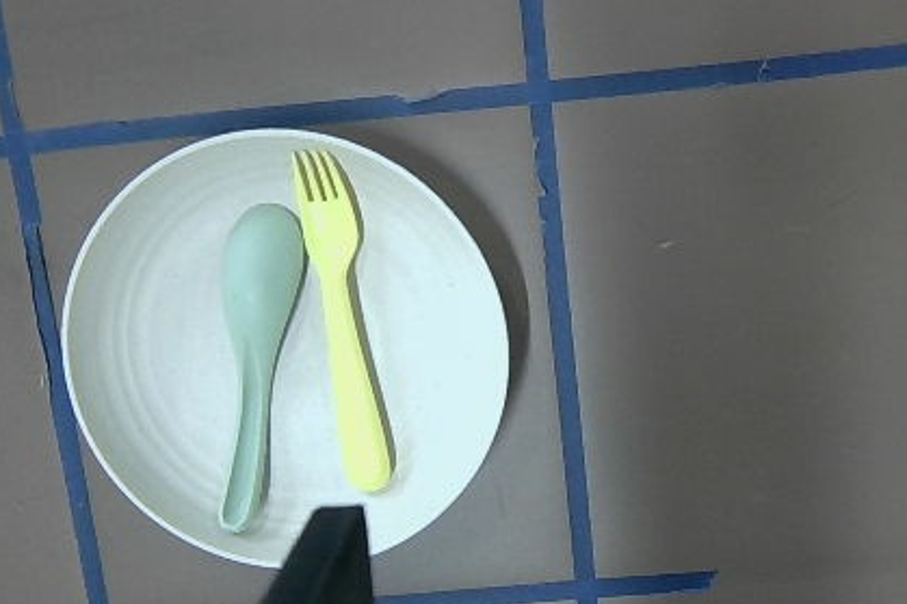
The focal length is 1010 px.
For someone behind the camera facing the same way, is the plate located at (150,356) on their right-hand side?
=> no
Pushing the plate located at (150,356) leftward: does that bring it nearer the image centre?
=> no
